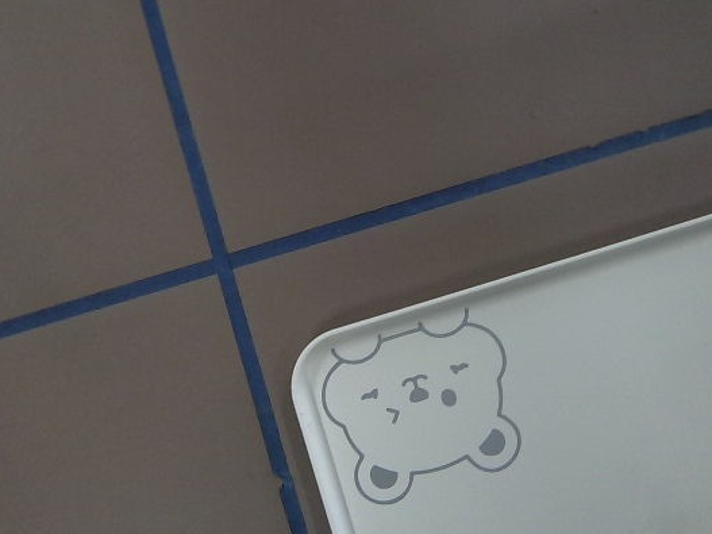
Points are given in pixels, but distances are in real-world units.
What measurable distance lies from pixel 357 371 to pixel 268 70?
0.628ft

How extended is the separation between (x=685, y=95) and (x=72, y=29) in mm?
378

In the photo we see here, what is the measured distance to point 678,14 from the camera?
38.4 cm

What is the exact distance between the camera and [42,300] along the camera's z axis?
0.386 metres

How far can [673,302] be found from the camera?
0.378 metres

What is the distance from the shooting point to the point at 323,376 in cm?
37.9

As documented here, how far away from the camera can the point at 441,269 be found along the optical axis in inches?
15.04

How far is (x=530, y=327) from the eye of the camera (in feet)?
1.242

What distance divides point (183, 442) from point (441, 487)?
15.9cm

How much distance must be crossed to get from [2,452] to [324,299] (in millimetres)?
221

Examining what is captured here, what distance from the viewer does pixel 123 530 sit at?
14.98 inches

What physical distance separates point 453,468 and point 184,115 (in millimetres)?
270

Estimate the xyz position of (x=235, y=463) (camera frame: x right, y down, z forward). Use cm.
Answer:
(-7.3, 12.0, 38.1)

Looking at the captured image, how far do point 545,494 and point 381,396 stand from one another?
11.3 centimetres

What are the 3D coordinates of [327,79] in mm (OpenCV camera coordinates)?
(-17, -115, 387)

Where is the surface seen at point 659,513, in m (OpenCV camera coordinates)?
(0.182, 0.147, 0.373)

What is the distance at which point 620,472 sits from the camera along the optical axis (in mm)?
375

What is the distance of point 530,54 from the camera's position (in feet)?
1.262
